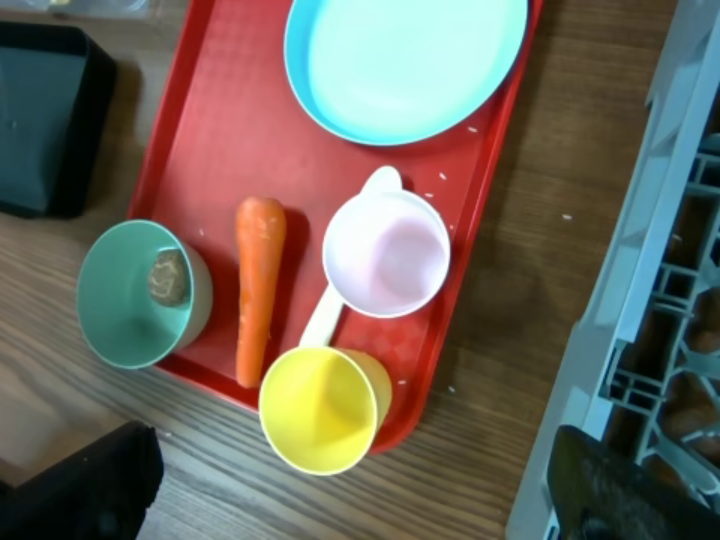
Prompt: How far must the jaws travel forward to reach the level of the binned carrot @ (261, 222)? Round it.
Response: 0.27 m

Prompt: left or right to line up w/ the binned carrot?
Response: left

Prompt: How far to go forward till I'm level with the yellow cup? Round it.
Response: 0.22 m

Prompt: What lateral offset do the fingertips have to make up to be aligned with the yellow cup? Round it.
Response: left: 0.02 m

